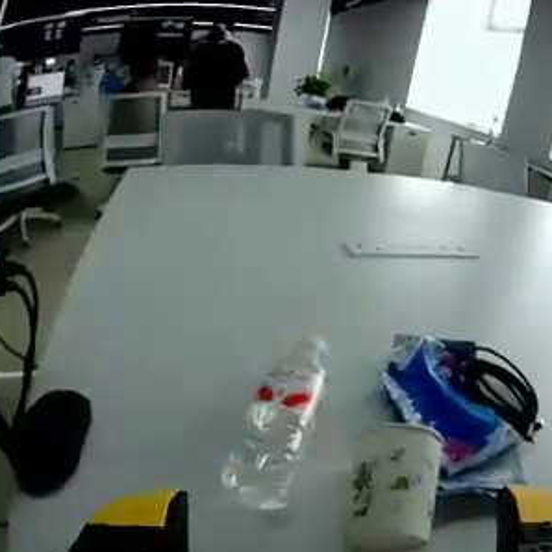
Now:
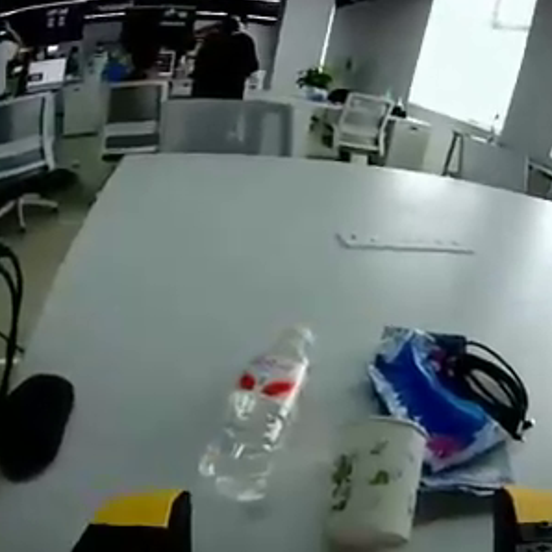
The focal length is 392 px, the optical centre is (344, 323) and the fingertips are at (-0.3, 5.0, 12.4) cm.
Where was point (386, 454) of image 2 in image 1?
[405, 460]
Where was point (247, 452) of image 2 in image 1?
[269, 463]
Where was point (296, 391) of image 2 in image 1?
[314, 401]
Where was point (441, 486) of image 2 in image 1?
[457, 489]
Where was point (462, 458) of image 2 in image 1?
[475, 461]
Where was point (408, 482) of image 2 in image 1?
[427, 487]
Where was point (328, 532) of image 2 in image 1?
[351, 538]
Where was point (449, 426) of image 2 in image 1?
[462, 431]
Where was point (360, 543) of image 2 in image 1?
[381, 548]
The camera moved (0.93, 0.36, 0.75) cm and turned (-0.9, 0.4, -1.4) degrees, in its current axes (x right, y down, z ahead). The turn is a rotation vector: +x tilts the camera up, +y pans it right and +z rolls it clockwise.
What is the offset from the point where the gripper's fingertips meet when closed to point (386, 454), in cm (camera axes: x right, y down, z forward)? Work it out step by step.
Same point in image 1: (405, 460)
Lens distortion: too large to triangulate
Depth ≈ 24.7 cm
Right of the camera ≈ 2.8 cm
Down from the camera ≈ 8.6 cm
Offset = (right, down, depth) - fingertips = (2.8, 8.6, 24.7) - (-0.3, 5.0, 12.4) = (3.1, 3.6, 12.3) cm
If I closed now, would that point be between the fingertips? no
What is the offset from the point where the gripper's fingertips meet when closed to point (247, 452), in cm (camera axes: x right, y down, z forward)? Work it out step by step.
Same point in image 1: (269, 463)
Lens distortion: too large to triangulate
Depth ≈ 28.2 cm
Right of the camera ≈ -7.4 cm
Down from the camera ≈ 9.9 cm
Offset = (right, down, depth) - fingertips = (-7.4, 9.9, 28.2) - (-0.3, 5.0, 12.4) = (-7.1, 4.9, 15.8) cm
If I closed now, would that point be between the fingertips? no
